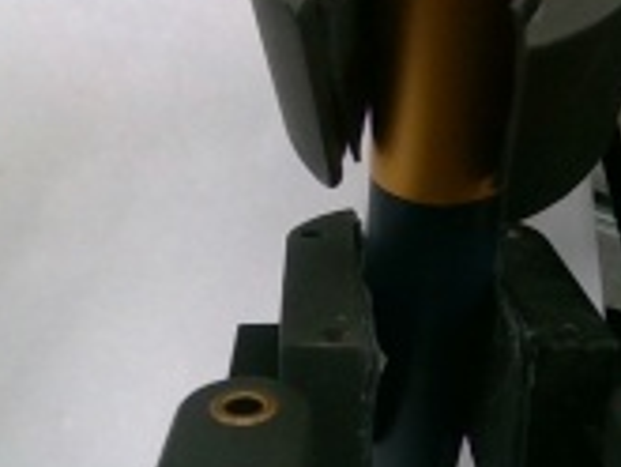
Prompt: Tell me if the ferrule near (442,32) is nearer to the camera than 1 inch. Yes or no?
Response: No

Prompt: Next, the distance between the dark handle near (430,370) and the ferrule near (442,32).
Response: 1.5 inches

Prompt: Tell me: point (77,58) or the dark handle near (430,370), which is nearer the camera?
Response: The dark handle near (430,370)

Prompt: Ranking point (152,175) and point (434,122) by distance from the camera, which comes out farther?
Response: Point (152,175)

